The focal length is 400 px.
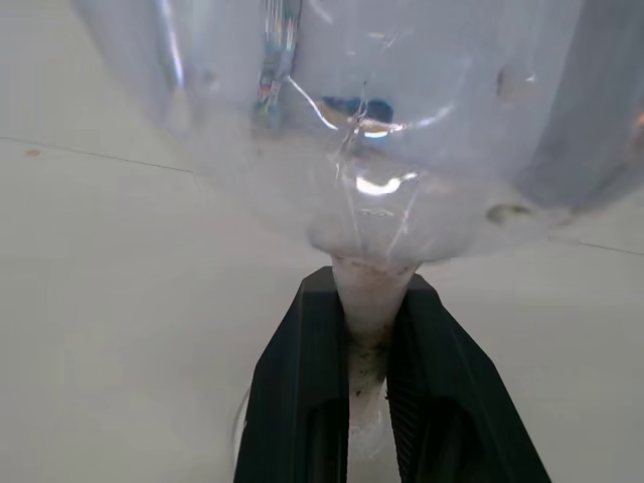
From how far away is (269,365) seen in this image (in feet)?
0.205

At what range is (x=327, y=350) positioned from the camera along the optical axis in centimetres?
6.2

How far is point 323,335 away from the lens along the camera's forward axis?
0.211ft

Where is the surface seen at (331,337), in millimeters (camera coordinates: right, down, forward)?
(2, 15, 64)

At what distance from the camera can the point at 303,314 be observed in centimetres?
6.8

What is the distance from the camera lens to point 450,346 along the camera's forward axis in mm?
65

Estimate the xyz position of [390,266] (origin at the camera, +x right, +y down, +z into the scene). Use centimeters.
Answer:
(1.3, 0.4, 6.7)

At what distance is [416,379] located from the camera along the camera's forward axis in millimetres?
62

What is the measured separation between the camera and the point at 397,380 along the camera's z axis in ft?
0.235

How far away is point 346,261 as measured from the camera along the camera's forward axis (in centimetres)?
6.7

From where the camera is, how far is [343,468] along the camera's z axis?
67mm
